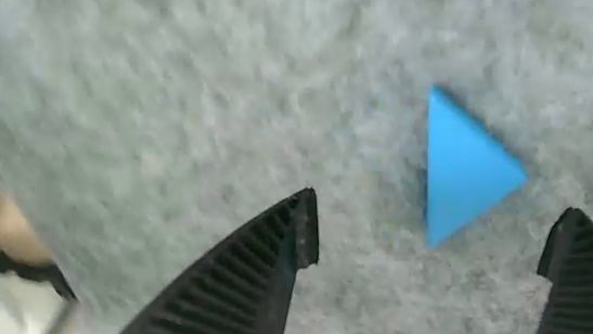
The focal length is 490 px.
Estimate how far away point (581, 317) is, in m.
0.086
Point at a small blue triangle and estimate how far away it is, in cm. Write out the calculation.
Position in the image: (462, 165)
Endpoints: (428, 166), (523, 167)
Size in the image = sqrt((523 - 428)**2 + (167 - 166)**2) = 95 px
True size ~ 2.4 cm
Depth = focal length * true size / size in the image = 490 * 2.4 / 95 = 12.4 cm
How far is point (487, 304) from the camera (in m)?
0.158
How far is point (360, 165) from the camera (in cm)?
14.0
